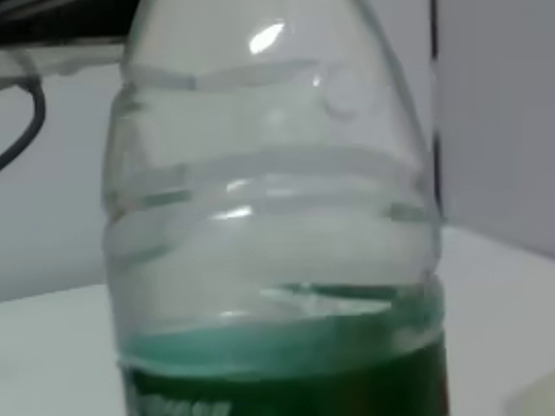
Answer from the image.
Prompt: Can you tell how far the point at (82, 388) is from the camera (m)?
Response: 0.608

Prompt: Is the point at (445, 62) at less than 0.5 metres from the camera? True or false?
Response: False

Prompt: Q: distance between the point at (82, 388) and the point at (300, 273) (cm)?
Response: 41.5

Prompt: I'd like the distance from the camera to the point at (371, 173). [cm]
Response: 21.8

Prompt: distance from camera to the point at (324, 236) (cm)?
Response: 21.4

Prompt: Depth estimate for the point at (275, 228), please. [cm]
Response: 21.4

